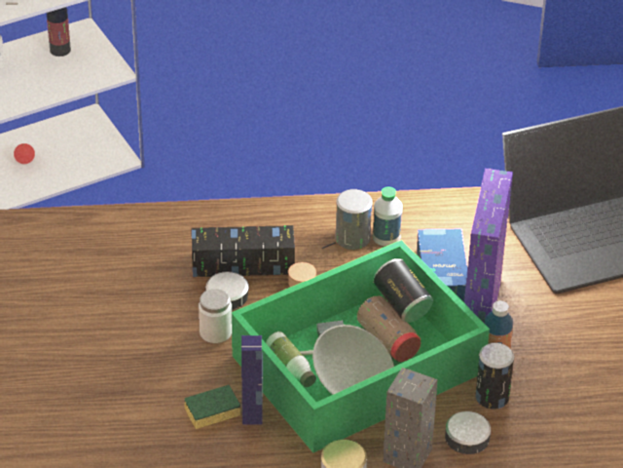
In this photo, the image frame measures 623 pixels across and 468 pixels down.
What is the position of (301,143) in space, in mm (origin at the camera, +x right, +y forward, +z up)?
(-30, 5763, 265)

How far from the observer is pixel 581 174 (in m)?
4.183

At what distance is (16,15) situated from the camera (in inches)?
202.20

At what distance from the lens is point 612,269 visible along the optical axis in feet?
13.339

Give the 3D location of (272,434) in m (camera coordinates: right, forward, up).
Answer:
(-0.075, 3.730, -0.380)

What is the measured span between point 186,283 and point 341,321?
0.344 metres

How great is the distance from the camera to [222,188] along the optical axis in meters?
5.609

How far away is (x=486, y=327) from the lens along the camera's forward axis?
12.407 ft

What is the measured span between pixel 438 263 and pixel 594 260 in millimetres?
339

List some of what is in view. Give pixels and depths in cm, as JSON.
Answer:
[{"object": "bowl", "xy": [348, 357], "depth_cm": 383.7}, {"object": "jar", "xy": [215, 316], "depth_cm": 385.3}]

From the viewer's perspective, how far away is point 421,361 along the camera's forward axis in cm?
371.6

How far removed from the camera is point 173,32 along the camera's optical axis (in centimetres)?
616.3

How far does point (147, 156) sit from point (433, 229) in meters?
1.798

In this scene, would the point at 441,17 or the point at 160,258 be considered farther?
the point at 441,17

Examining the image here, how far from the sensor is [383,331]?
3.855 meters

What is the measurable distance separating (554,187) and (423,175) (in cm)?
150.6

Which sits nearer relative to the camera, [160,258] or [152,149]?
[160,258]

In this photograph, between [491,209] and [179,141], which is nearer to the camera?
[491,209]
